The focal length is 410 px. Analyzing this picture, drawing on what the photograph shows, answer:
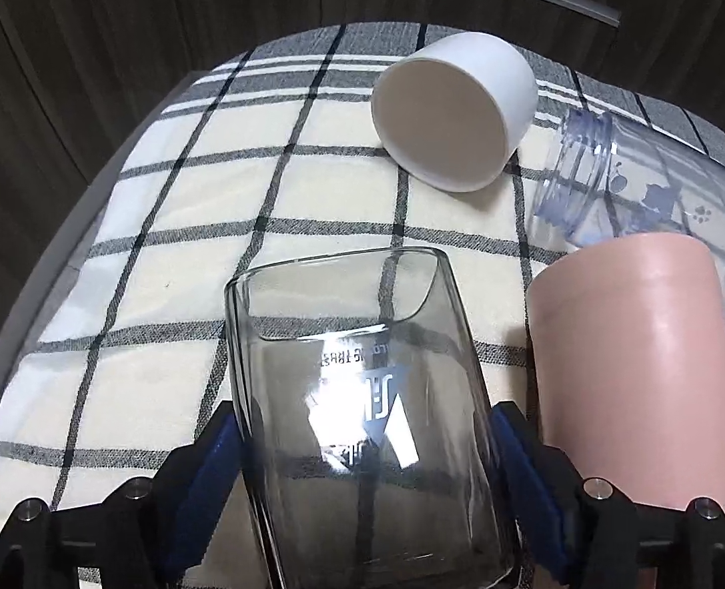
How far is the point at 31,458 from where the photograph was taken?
0.407 ft

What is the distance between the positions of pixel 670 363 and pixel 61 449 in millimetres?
218

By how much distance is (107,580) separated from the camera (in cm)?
4.6

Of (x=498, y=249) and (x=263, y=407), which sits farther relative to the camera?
(x=498, y=249)

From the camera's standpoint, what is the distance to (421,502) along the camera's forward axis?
0.091 meters

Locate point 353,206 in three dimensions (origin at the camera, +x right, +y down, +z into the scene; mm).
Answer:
(-4, -41, 189)

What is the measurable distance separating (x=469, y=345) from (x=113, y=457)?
137 mm

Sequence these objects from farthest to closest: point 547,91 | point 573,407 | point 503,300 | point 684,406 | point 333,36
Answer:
1. point 333,36
2. point 547,91
3. point 503,300
4. point 573,407
5. point 684,406

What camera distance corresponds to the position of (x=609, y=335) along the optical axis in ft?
0.318

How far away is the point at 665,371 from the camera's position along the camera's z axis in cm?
8.6

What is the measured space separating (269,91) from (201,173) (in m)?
0.080

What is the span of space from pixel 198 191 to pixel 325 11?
0.781m

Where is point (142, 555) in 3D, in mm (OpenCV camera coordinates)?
(-39, 46, 53)

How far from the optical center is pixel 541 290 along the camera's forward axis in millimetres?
123

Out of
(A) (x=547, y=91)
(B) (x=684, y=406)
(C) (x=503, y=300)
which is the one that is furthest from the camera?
(A) (x=547, y=91)

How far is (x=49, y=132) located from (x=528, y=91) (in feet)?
2.717

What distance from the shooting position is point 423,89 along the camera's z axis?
0.158 metres

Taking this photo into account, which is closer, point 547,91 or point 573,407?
point 573,407

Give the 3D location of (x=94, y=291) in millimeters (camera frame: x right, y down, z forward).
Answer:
(-128, -2, 165)

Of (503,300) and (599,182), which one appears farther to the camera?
(503,300)

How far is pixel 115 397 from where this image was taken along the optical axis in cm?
14.1

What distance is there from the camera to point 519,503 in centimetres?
8.4

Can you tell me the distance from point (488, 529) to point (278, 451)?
0.057 m
